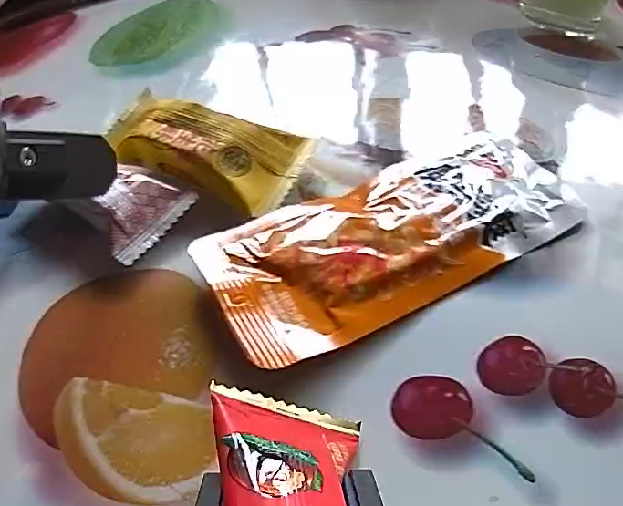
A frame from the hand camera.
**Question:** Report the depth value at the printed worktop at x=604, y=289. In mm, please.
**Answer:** ~154 mm

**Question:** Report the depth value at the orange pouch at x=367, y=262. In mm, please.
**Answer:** ~157 mm

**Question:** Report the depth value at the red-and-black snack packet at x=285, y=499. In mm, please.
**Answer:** ~96 mm

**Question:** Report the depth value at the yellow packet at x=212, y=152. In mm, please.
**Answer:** ~183 mm

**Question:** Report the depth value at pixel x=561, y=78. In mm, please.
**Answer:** ~234 mm

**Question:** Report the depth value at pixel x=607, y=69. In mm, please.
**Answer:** ~240 mm

